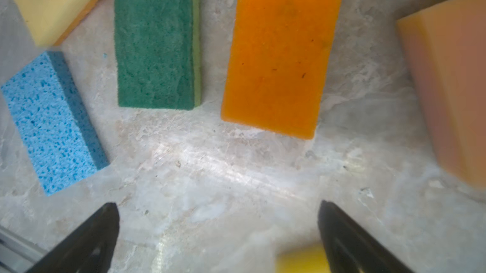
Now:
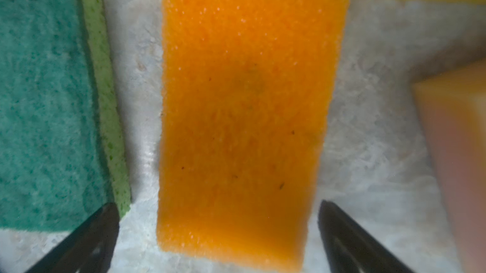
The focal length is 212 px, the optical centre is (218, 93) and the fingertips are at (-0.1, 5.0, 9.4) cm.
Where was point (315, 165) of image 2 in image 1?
[326, 61]
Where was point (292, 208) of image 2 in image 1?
[309, 90]
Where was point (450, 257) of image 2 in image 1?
[427, 151]
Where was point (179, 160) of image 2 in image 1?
[240, 58]
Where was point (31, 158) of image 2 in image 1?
[150, 59]
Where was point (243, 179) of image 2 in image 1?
[279, 71]
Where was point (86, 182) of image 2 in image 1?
[180, 75]
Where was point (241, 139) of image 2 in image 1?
[279, 45]
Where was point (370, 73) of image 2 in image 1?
[367, 15]
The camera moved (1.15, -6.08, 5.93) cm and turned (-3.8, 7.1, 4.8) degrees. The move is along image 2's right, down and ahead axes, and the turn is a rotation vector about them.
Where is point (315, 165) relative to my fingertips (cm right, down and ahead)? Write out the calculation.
In image 1: (326, 61)
Lens distortion: small
With the camera's turn undone = (326, 61) rotated by (3.8, -7.1, -4.8) degrees = (292, 41)
Disparity in y = 41 − 165 = -124 px
Pixels from centre = 41 − 93 = -52 px
Depth = (focal length × move down − pixels from centre × move ahead) / disparity = (212 × (-6.08) − (-52) × 5.93) / (-124) = (-1288.96 − (-308.36)) / (-124) = -980.6 / (-124) = 7.9 cm
Right of the camera ≈ 3.6 cm
Down from the camera ≈ 2.5 cm
Offset = (right, down, depth) − fingertips = (3.6, 2.5, 7.9) − (-0.1, 5.0, 9.4) = (3.7, -2.5, -1.5) cm
Between the fingers? no
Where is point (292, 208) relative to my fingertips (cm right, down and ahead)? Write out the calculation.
In image 1: (309, 90)
Lens distortion: small
With the camera's turn undone = (309, 90) rotated by (3.8, -7.1, -4.8) degrees = (279, 70)
Disparity in y = 70 − 208 = -138 px
Pixels from centre = 70 − 93 = -23 px
Depth = (focal length × move down − pixels from centre × move ahead) / disparity = (212 × (-6.08) − (-23) × 5.93) / (-138) = (-1288.96 − (-136.39)) / (-138) = -1152.57 / (-138) = 8.4 cm
Right of the camera ≈ 2.9 cm
Down from the camera ≈ 4.2 cm
Offset = (right, down, depth) − fingertips = (2.9, 4.2, 8.4) − (-0.1, 5.0, 9.4) = (3.0, -0.8, -1.0) cm
Between the fingers? maybe
